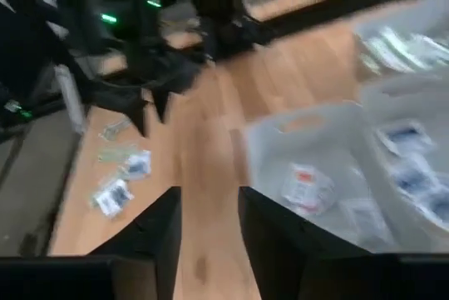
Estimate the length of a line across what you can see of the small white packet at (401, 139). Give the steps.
True size ≈ 5.2 cm
Endpoints: (385, 145), (425, 132)
Size in pixels = √((425 - 385)² + (145 - 132)²) = 42 px
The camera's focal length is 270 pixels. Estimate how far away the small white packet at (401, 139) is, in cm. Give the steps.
Distance = focal length × true size / size in pixels = 270 × 5.2 / 42 = 33.4 cm
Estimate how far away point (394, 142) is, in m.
0.35
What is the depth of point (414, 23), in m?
0.41
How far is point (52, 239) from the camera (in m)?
0.44
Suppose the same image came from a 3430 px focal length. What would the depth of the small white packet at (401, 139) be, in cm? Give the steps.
Distance = focal length × true size / size in pixels = 3430 × 5.2 / 42 = 424.7 cm
